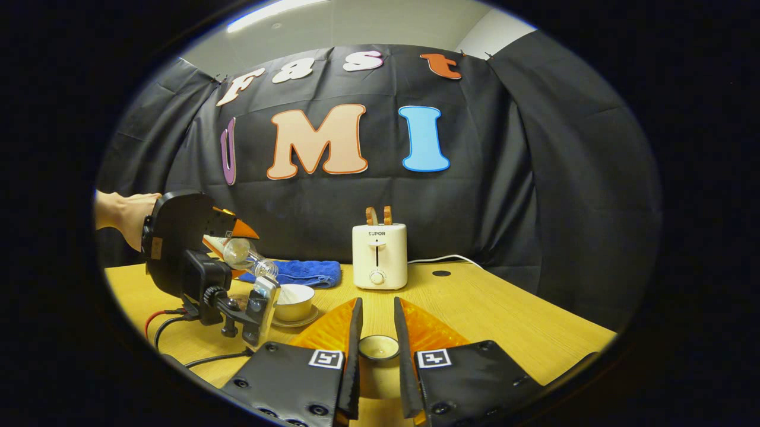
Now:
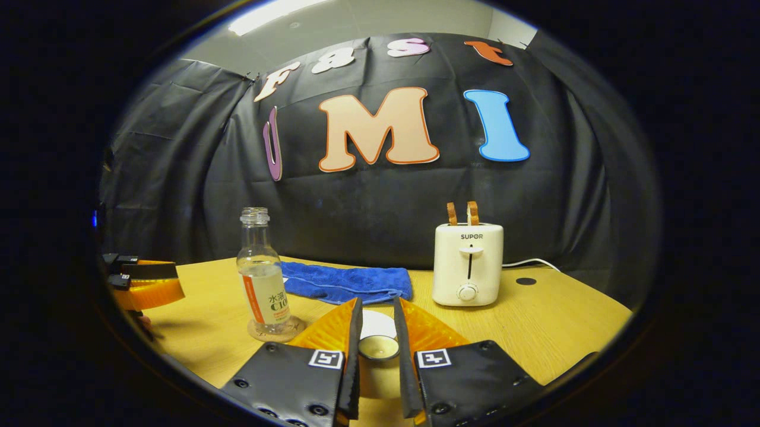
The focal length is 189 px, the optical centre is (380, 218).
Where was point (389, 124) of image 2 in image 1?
[328, 139]
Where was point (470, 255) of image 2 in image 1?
[376, 247]
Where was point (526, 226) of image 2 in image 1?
[443, 227]
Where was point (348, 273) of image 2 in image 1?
[289, 264]
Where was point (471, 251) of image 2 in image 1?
[376, 244]
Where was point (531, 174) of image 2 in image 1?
[449, 182]
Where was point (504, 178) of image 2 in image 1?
[423, 186]
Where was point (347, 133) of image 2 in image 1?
[292, 145]
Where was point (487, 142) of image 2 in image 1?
[410, 155]
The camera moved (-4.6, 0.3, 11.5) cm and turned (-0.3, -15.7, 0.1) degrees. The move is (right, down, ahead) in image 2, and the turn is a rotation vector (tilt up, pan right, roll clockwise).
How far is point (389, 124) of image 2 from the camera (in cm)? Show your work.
Match in image 1: (328, 139)
Lens distortion: too large to triangulate
Depth ≈ 52.8 cm
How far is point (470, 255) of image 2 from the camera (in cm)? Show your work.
Match in image 1: (376, 247)
Lens distortion: too large to triangulate
Depth ≈ 28.5 cm
